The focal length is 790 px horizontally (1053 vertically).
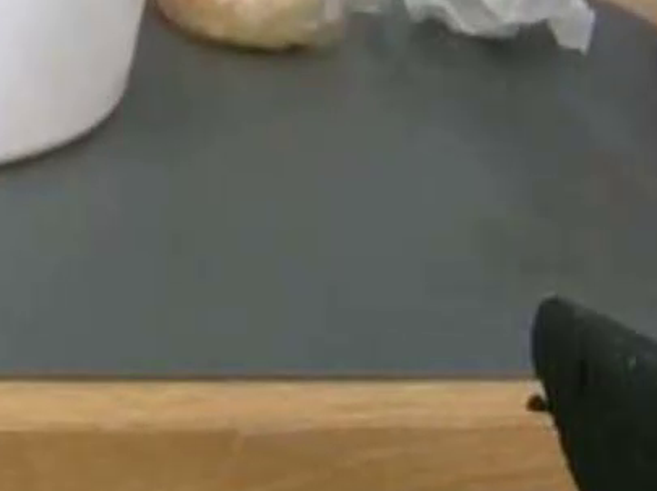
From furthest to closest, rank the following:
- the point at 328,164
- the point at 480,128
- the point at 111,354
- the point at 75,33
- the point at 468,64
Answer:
the point at 468,64
the point at 480,128
the point at 328,164
the point at 75,33
the point at 111,354

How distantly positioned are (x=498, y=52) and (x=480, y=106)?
0.295 feet

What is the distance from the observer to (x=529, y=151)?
377 mm

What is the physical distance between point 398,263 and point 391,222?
2.2 cm

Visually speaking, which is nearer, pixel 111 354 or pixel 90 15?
pixel 111 354

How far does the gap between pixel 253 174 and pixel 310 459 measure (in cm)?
11.3

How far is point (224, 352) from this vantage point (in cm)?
20.7

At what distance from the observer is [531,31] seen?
1.799ft

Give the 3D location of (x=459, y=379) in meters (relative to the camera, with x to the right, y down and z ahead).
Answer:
(0.034, 0.028, 0.225)

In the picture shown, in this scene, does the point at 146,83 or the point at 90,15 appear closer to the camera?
the point at 90,15

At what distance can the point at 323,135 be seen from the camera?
1.111 ft

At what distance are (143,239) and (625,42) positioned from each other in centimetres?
42.7

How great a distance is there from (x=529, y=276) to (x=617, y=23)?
1.255ft

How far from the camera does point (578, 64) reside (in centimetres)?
50.8

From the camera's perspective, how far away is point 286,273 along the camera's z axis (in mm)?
246

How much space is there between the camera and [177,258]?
23.7 cm

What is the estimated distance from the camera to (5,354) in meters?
0.181

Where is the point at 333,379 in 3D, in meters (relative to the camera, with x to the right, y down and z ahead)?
(0.001, 0.027, 0.211)

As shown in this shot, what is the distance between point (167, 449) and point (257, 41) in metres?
0.238

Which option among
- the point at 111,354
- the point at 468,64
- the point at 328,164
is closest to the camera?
the point at 111,354

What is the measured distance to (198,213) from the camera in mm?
262

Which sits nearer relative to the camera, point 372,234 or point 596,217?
point 372,234

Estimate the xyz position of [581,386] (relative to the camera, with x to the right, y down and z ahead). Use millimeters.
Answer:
(36, 16, 123)
